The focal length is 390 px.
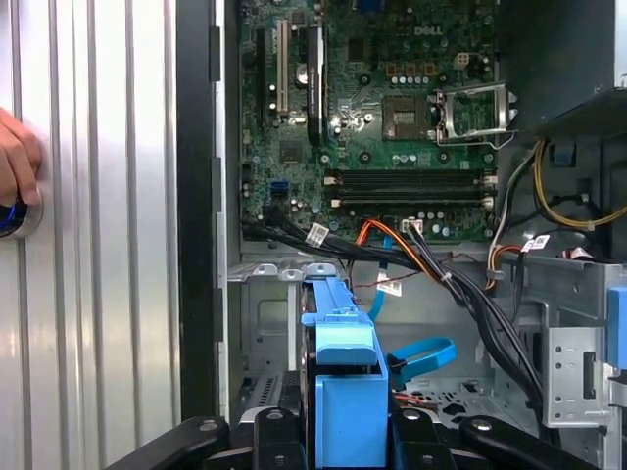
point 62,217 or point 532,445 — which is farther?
point 62,217

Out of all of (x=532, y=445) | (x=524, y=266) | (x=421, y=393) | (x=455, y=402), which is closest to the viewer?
(x=532, y=445)

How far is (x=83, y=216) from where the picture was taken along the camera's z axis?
401mm

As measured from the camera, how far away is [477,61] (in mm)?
367

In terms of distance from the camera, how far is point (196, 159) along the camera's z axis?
0.725 ft

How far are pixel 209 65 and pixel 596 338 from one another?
277mm

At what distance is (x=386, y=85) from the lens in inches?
14.65

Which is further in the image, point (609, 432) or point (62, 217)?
point (62, 217)

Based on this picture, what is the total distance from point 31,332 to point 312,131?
36.0cm

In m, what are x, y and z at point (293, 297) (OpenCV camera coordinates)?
(-0.011, 0.036, 0.242)

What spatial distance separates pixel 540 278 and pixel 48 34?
520 mm

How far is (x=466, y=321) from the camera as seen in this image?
0.394 metres

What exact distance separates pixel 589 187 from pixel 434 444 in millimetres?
387

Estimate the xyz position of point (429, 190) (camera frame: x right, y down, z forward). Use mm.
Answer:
(111, -46, 364)

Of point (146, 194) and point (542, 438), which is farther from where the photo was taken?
point (146, 194)

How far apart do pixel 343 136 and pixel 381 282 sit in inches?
5.78

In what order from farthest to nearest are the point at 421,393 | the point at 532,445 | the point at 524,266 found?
the point at 421,393
the point at 524,266
the point at 532,445

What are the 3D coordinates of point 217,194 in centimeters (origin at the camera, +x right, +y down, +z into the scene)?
(-5.4, -2.6, 22.6)

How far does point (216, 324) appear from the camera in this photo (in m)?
0.225

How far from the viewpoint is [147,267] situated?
40.1 cm

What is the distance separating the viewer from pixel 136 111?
398 millimetres

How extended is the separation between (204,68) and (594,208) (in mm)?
377

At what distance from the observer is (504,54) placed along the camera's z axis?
1.197ft
